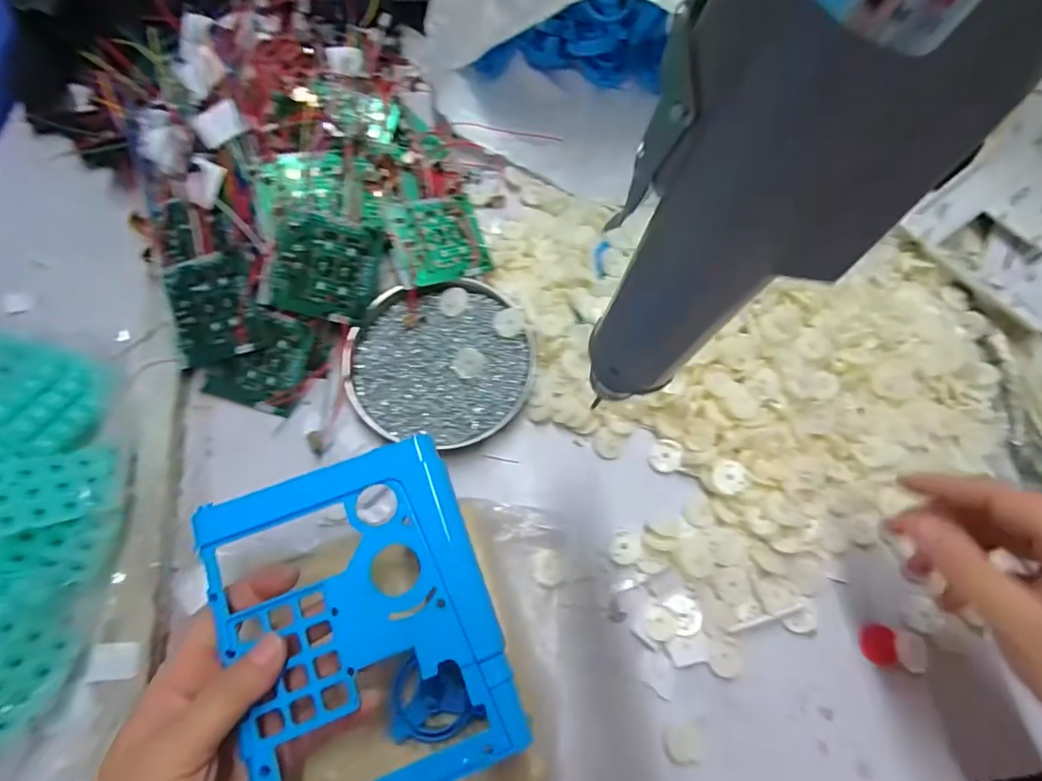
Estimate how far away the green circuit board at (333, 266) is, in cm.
38.1
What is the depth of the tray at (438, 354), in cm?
39.7
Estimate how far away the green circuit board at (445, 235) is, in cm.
41.3
